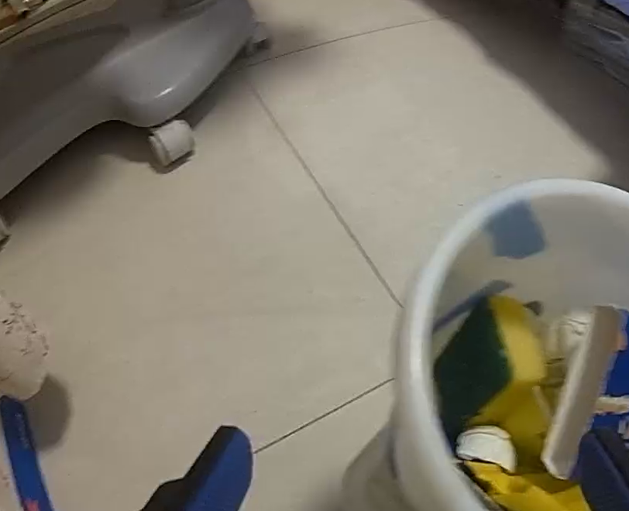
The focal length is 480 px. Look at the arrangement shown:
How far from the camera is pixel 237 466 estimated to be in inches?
4.05

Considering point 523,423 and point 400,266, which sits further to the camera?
point 400,266

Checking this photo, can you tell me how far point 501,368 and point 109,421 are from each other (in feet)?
1.350

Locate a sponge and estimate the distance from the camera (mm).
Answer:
(488, 356), 254 mm

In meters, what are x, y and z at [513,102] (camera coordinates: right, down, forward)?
(0.313, -0.260, 0.708)

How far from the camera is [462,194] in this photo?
599 mm

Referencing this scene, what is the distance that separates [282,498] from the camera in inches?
16.10

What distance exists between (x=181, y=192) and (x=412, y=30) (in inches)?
21.34

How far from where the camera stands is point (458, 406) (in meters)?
0.278

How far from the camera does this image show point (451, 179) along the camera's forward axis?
0.615 metres

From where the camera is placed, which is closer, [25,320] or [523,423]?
[523,423]

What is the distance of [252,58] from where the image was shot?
803 millimetres

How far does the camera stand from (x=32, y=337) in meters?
0.365

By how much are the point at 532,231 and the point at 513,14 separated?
0.908 m

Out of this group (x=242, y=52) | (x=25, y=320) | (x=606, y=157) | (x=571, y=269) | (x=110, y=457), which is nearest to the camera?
(x=571, y=269)

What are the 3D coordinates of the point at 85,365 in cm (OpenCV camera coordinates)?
(-27.1, 11.7, 49.9)

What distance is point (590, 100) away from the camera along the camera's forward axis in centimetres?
71.8

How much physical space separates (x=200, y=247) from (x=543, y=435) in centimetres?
44.4
